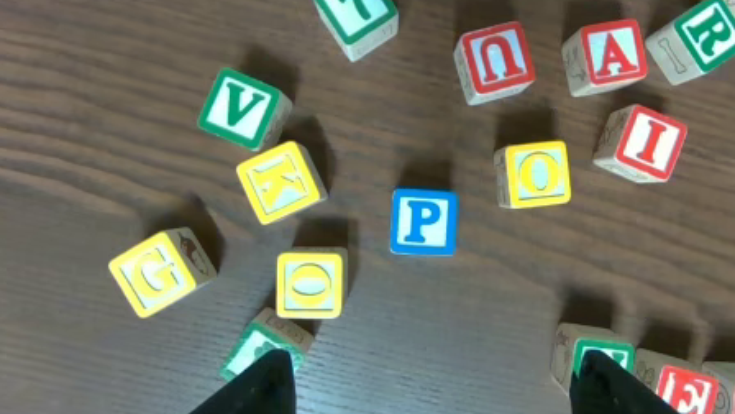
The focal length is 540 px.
approach-axis distance from the gripper tips to the yellow-topped end cube at pixel (312, 268) (centimetres)	13.4
forward gripper travel left to the yellow cube at pixel (161, 268) (centimetres)	13.0
the yellow-topped end cube at pixel (312, 268) left-right relation to gripper	left
fingertip-to-green cube at pixel (246, 110) distance (centimetres)	18.4
hand lateral shift for the yellow cube at pixel (161, 268) (centimetres; positive means right)	-12.1
